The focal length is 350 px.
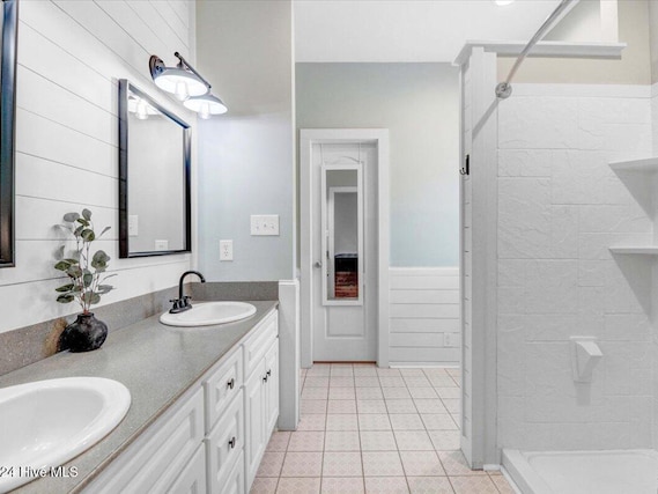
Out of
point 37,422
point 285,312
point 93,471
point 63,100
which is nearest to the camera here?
point 93,471

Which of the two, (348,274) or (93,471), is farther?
(348,274)

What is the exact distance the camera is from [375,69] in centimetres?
315

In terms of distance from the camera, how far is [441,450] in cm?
194

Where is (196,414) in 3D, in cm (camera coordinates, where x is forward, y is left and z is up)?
(104, 38, -48)

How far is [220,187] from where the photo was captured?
215 cm

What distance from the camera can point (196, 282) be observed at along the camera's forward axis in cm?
213

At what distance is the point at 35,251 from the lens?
44.2 inches

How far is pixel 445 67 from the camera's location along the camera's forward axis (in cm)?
312

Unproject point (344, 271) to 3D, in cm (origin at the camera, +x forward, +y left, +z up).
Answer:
(330, -14, -23)

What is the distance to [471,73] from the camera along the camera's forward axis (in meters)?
1.73

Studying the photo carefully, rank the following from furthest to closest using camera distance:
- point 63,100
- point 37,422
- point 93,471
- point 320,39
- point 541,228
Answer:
1. point 320,39
2. point 541,228
3. point 63,100
4. point 37,422
5. point 93,471

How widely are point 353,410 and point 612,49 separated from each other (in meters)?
2.53

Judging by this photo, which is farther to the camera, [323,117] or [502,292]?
[323,117]

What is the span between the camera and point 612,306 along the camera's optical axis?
1.69m

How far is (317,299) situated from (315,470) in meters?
1.66

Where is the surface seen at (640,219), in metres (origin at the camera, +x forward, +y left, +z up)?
(1.67, -1.52, 0.14)

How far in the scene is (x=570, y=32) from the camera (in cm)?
246

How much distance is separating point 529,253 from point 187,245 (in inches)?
72.4

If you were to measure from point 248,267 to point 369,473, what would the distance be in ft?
4.20

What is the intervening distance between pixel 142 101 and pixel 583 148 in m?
2.13

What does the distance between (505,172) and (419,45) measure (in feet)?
5.73

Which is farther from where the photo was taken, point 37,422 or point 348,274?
point 348,274
